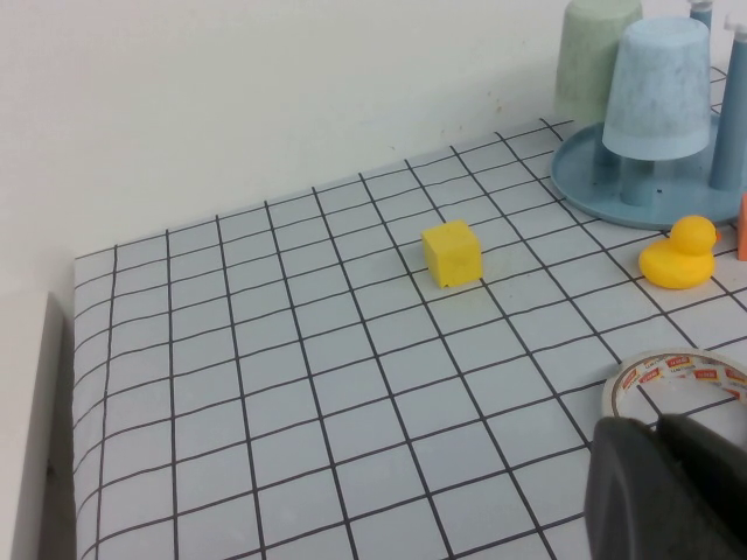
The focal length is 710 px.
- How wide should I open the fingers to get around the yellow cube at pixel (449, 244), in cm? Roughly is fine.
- 4 centimeters
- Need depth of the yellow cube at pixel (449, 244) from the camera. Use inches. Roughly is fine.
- 21 inches
